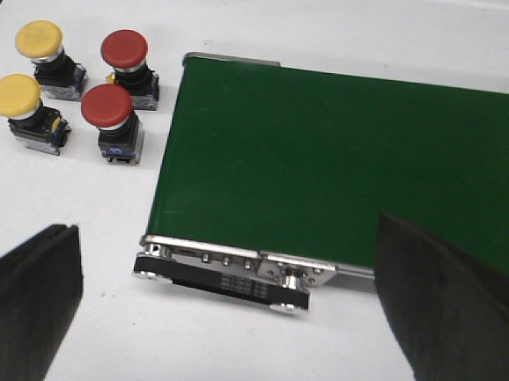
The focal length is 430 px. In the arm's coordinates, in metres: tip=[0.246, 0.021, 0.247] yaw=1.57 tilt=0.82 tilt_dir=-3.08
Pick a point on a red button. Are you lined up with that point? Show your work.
Red button: at (124, 47)
Going straight down, the gripper lands at: (235, 335)
Offset right in the picture ≈ -0.091 m
Offset up in the picture ≈ 0.211 m
Picture right, in the arm's axes = (cos(yaw), sin(yaw)) = (cos(1.57), sin(1.57)) = (0.001, 1.000)
Picture up, in the arm's axes = (-sin(yaw), cos(yaw)) = (-1.000, 0.001)
Move = offset right × picture right + offset up × picture up = -0.091 × (0.001, 1.000) + 0.211 × (-1.000, 0.001) = (-0.211, -0.091) m
Target = tip + move = (0.246, 0.021) + (-0.211, -0.091) = (0.035, -0.070) m
Distance to move = √((-0.211)² + (-0.091)²) = 0.230 m
Lined up (within 0.02 m)? 0.230 ≥ 0.02, so no
